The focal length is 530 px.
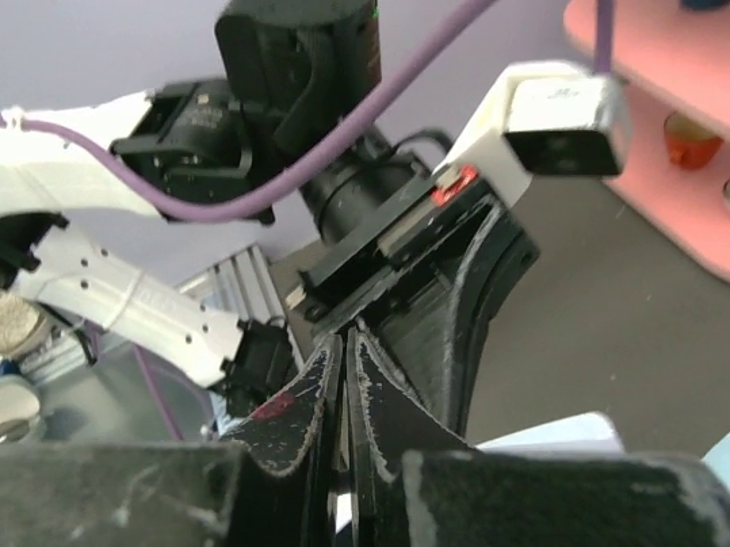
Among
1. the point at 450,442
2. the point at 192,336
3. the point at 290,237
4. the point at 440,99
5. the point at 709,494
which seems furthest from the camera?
the point at 290,237

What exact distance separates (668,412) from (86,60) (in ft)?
2.357

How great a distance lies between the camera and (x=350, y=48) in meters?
0.223

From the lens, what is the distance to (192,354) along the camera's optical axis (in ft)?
1.629

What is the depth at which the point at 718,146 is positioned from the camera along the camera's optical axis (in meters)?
0.601

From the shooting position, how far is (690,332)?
0.543m

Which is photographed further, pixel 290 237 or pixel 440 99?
pixel 290 237

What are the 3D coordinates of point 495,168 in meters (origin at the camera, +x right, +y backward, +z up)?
(0.055, -0.226, 0.045)

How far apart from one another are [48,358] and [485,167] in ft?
2.738

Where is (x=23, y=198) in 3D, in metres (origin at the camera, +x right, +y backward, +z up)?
(-0.228, -0.348, 0.050)

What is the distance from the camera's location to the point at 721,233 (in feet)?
1.871

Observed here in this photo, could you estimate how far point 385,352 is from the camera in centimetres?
22.5

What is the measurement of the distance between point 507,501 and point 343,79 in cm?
22.4

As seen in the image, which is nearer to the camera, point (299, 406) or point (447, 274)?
point (299, 406)

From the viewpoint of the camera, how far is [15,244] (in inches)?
16.27

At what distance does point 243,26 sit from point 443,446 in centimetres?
20.8

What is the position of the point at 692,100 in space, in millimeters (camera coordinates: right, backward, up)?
(298, -480, 157)

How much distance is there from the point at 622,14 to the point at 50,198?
60.6 centimetres

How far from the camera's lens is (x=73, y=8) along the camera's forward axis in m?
0.561

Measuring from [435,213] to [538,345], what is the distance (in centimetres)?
42.5

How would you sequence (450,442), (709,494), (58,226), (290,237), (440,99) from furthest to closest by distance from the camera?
(290,237) → (440,99) → (58,226) → (450,442) → (709,494)

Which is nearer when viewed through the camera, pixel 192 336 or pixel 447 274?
pixel 447 274

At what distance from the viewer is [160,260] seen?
31.71 inches
